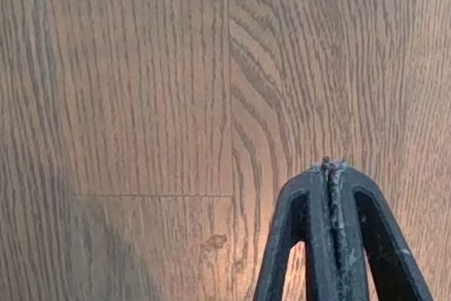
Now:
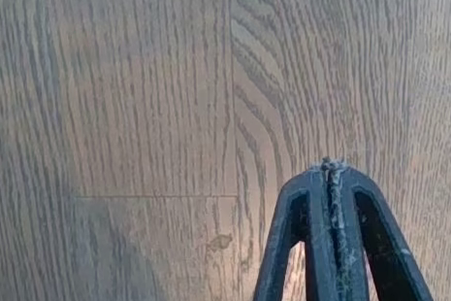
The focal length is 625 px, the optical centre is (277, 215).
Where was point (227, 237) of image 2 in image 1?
[222, 237]
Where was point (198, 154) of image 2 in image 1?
[194, 154]
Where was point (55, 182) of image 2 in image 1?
[51, 179]
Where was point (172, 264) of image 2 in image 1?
[166, 263]
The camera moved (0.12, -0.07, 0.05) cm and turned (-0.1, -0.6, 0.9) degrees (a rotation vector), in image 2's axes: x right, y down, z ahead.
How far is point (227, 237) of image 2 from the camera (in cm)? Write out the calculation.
Same point in image 1: (222, 237)
Lens distortion: small
Corrected for the turn = (222, 237) rotated by (0.1, 0.6, -0.9) degrees = (229, 237)
Parallax in x = 229 - 227 = 2 px, too small to triangulate
Depth by eye ~ 49.0 cm
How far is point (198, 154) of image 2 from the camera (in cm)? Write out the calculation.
Same point in image 1: (194, 154)
Lens distortion: small
Corrected for the turn = (194, 154) rotated by (0.1, 0.6, -0.9) degrees = (200, 154)
Parallax in x = 200 - 198 = 2 px, too small to triangulate
Depth by eye ~ 46.3 cm
